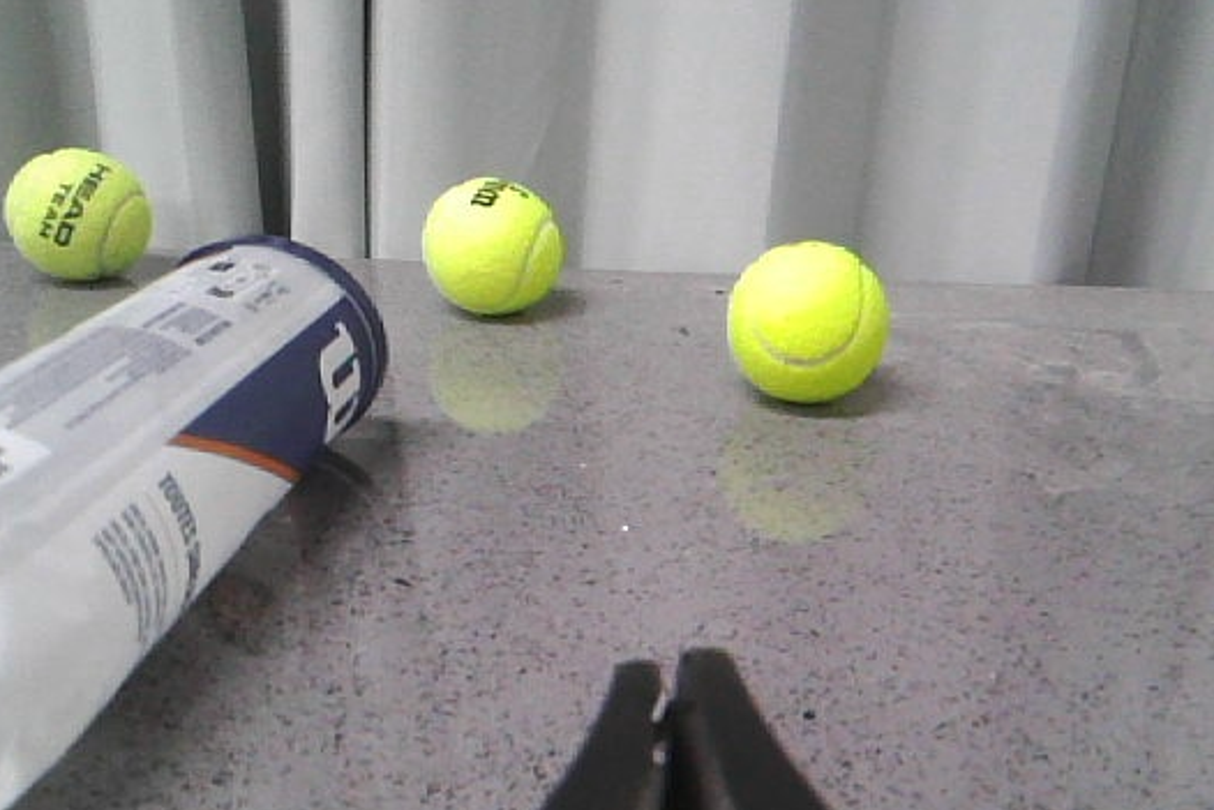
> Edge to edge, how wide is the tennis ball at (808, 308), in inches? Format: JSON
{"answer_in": 2.5}
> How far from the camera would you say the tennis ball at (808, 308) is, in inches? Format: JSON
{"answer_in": 17.5}
